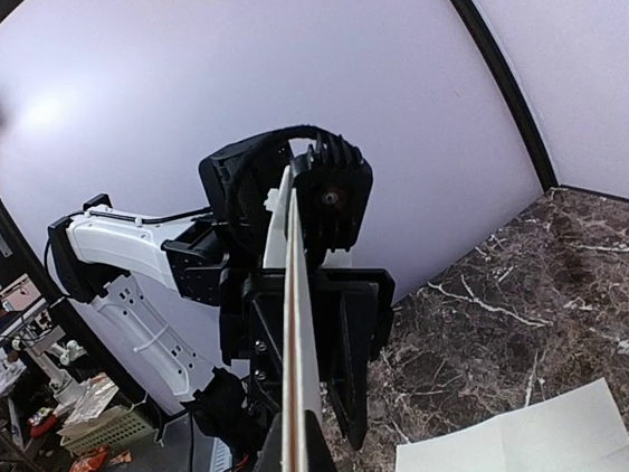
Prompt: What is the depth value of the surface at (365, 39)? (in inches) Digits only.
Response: 25.0

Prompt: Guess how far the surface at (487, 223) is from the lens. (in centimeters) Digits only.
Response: 75.0

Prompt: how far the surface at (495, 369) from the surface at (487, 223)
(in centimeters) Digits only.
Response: 39.6

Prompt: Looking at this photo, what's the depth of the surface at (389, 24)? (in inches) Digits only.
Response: 25.0

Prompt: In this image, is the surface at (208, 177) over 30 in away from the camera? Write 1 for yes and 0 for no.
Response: 0

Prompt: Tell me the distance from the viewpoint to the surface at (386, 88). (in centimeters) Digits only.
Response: 66.1

